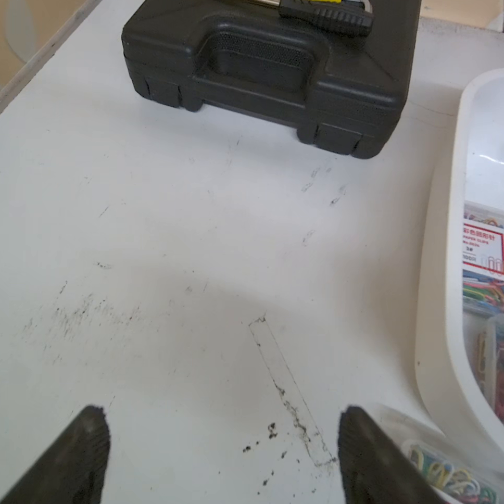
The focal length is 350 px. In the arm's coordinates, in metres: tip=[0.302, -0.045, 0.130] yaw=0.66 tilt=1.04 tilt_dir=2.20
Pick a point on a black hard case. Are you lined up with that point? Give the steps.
Black hard case: at (213, 50)
Going straight down, the gripper lands at: (214, 447)
Offset right in the image ≈ -0.005 m
Offset up in the image ≈ 0.270 m
Image right, in the arm's axes = (cos(yaw), sin(yaw)) = (cos(0.66), sin(0.66)) = (0.790, 0.613)
Image up, in the arm's axes = (-sin(yaw), cos(yaw)) = (-0.613, 0.790)
Move = offset right × image right + offset up × image up = -0.005 × (0.790, 0.613) + 0.270 × (-0.613, 0.790) = (-0.169, 0.210) m
Goal = tip + move = (0.302, -0.045) + (-0.169, 0.210) = (0.133, 0.165) m
Length of the move = √((-0.169)² + 0.210²) = 0.270 m
Lined up (within 0.02 m)? 0.270 ≥ 0.02, so no
